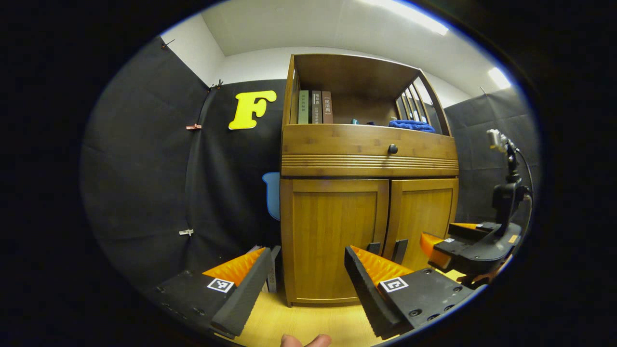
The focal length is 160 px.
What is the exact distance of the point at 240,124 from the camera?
0.795 m

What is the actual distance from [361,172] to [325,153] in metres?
0.099

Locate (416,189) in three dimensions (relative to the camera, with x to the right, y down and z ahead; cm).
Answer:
(28.5, 4.1, 33.0)

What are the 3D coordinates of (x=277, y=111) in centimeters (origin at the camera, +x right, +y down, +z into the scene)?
(-17.1, -41.8, 80.3)

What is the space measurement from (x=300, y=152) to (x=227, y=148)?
0.609 metres

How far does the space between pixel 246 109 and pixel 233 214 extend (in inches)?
27.61

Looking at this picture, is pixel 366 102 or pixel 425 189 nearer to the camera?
pixel 425 189

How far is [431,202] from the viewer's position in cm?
32.3

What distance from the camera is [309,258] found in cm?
35.8

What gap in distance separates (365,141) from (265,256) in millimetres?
346

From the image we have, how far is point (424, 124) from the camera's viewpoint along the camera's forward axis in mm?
399

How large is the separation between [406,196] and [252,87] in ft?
3.576

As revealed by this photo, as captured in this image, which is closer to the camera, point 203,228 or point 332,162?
point 332,162

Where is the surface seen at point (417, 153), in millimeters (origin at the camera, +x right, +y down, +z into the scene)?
(297, -70, 336)

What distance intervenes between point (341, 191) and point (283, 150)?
178 mm

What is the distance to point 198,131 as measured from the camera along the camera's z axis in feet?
2.476

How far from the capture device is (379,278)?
74mm

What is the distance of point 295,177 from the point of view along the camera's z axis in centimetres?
36.8

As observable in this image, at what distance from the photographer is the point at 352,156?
1.163 ft

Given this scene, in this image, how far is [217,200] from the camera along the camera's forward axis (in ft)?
2.471

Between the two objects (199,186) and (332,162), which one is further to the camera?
(199,186)
